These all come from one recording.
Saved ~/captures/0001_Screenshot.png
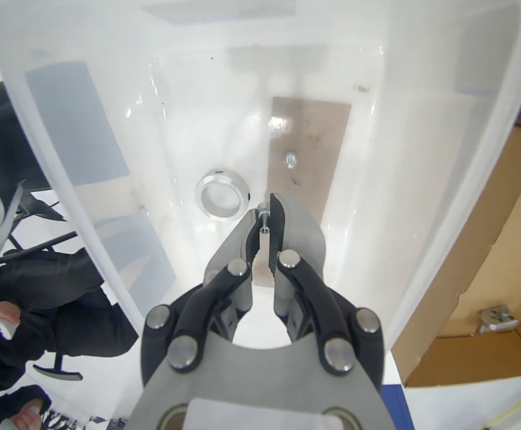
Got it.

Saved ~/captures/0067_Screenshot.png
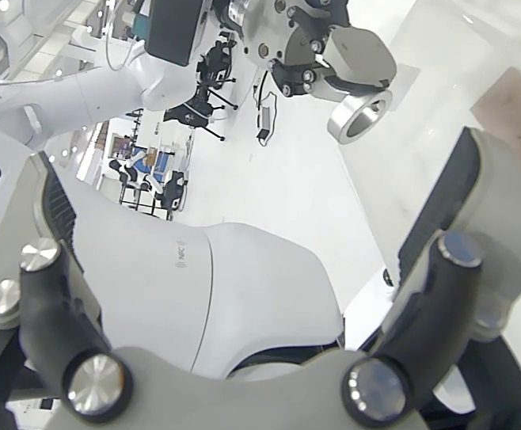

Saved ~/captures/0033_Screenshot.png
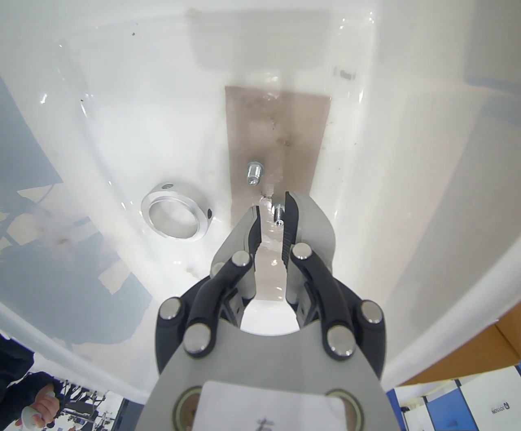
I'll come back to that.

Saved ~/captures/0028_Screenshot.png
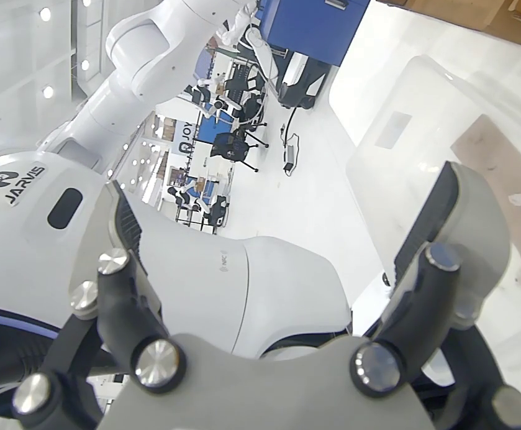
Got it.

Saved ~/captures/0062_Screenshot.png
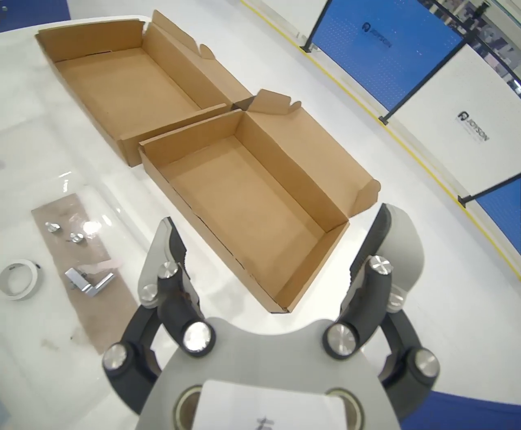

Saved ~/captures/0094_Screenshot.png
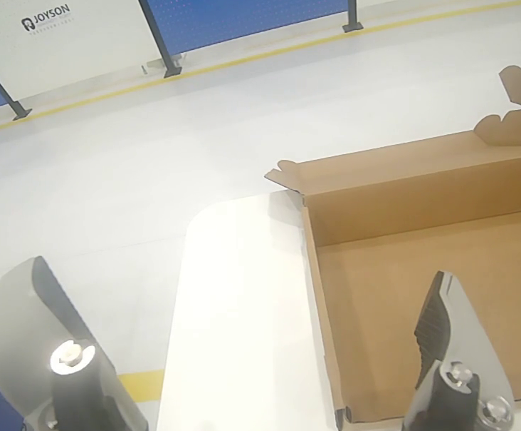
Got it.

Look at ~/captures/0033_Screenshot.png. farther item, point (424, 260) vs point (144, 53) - point (424, 260)
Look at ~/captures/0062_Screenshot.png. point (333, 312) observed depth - 35.4 centimeters
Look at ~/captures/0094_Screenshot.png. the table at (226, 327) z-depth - 36.1 centimeters
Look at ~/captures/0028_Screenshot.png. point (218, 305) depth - 45.0 centimeters
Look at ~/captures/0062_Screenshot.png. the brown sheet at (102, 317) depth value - 22.3 centimeters
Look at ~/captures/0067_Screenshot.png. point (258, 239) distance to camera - 54.1 centimeters
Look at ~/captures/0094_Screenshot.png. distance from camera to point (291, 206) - 48.3 centimeters
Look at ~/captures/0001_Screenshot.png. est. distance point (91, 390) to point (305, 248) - 434.2 centimeters
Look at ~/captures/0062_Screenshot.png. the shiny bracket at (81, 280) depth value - 21.5 centimeters
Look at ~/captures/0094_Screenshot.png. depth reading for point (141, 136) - 243.3 centimeters
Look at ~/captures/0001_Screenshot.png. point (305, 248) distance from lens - 10.0 centimeters
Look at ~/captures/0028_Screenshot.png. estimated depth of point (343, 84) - 68.1 centimeters
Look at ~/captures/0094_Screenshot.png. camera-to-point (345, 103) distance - 211.2 centimeters
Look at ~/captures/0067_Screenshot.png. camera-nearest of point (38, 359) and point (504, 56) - point (38, 359)
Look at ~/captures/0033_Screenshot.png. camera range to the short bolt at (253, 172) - 13.2 centimeters
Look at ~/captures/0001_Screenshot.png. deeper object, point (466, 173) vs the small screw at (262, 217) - point (466, 173)
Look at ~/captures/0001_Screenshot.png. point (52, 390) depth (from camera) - 297.0 centimeters
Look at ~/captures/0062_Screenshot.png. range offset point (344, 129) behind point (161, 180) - 189.2 centimeters
